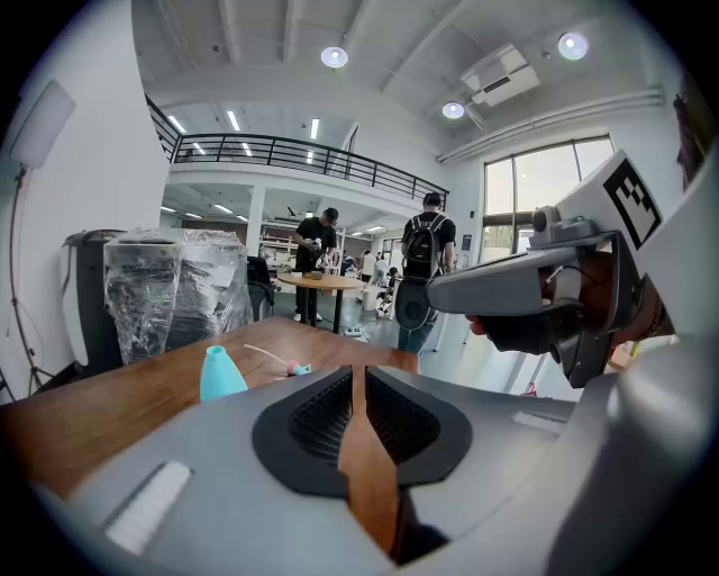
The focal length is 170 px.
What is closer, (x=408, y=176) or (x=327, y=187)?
(x=327, y=187)

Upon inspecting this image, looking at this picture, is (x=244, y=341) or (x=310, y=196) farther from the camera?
(x=310, y=196)

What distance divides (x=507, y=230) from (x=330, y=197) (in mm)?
4303

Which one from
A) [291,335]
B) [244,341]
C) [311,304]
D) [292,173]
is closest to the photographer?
[244,341]

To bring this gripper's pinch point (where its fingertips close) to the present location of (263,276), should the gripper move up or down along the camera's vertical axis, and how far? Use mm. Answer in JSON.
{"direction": "up", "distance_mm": 113}

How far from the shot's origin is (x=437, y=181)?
430.8cm

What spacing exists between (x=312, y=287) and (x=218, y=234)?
947 mm

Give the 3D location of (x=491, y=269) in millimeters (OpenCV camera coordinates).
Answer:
(70, -7, 77)

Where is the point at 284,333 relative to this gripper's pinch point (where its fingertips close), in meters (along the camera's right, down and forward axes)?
(-0.265, 0.125, 0.441)

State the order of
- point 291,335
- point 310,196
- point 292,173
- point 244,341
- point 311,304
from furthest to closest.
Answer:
1. point 310,196
2. point 292,173
3. point 311,304
4. point 291,335
5. point 244,341

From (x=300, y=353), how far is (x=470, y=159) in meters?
5.914

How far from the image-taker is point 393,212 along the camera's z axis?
153.40 inches

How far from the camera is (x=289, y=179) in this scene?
10.388 feet

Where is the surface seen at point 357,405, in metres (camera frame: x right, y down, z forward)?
(-0.002, 0.246, 0.296)

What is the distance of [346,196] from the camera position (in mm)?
3544

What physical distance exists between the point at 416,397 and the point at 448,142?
660.7 centimetres

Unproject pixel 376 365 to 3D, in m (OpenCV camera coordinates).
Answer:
(0.051, 0.232, 0.447)

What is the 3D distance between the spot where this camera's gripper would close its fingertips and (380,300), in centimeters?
350.2

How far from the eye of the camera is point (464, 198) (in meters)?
4.071

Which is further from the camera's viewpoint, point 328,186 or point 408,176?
point 408,176

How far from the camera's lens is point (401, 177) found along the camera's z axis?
13.079 feet

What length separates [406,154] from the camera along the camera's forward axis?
3.892 metres

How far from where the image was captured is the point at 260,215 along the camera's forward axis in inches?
126.27

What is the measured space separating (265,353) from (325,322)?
87.43 inches

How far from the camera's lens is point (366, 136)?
140.20 inches

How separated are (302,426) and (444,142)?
21.212 feet

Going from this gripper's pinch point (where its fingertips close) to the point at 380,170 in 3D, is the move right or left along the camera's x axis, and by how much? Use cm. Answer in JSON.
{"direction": "right", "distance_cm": 52.9}
